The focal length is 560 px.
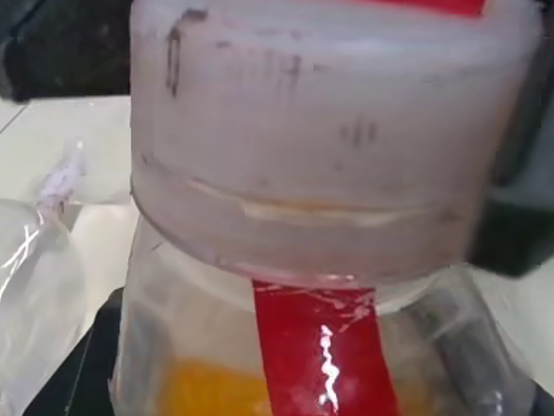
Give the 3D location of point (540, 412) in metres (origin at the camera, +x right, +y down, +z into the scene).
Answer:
(0.030, 0.024, 0.066)

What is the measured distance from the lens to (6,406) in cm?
20.1

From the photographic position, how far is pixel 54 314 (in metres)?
0.237

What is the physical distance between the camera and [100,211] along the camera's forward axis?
12.90 inches

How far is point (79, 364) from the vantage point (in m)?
0.066

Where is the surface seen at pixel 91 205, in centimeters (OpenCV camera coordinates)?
(-11.1, -0.2, 33.2)

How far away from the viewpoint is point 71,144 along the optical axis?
399 mm

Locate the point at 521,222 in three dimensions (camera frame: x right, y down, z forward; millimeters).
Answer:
(21, 1, 51)

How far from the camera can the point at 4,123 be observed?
42.9 cm

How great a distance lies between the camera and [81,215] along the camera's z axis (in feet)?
1.060

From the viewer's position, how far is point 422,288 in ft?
0.207

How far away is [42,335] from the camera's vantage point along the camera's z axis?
0.737ft
